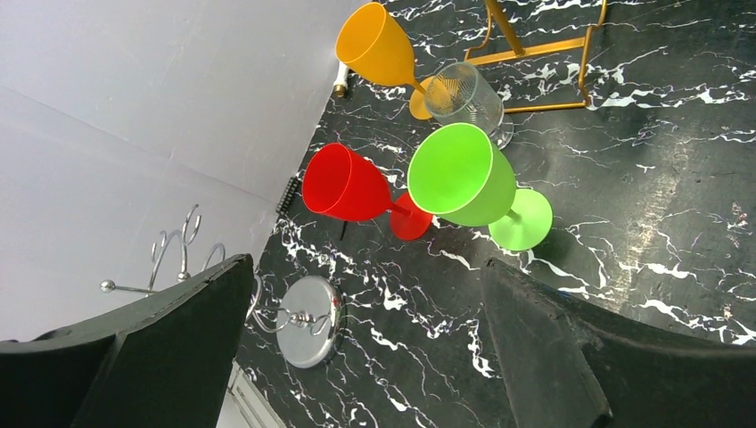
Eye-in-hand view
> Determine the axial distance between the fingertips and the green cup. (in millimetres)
about 193 mm
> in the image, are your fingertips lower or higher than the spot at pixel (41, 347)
higher
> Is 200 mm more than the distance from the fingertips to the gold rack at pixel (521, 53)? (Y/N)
N
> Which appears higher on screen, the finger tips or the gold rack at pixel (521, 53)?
the gold rack at pixel (521, 53)
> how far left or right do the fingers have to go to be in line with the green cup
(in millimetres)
right by 90 mm
